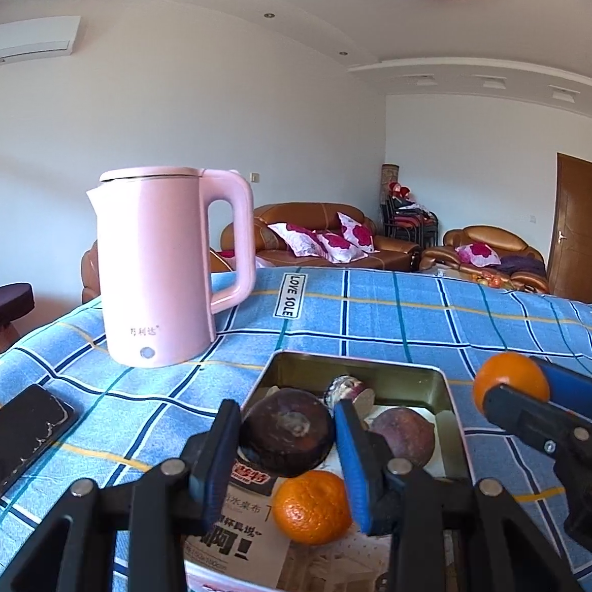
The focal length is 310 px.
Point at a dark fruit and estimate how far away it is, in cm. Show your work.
Location: (288, 430)
Endpoints: (249, 411), (329, 451)
Size in pixels = √((329 - 249)² + (451 - 411)²) = 89 px
Real size ≈ 3.4 cm
Distance = focal length · real size / size in pixels = 310 · 3.4 / 89 = 11.8 cm
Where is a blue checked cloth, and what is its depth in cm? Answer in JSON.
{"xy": [135, 416], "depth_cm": 23.5}
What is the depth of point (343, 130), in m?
3.250
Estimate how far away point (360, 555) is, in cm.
14.0
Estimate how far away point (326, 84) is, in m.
2.802
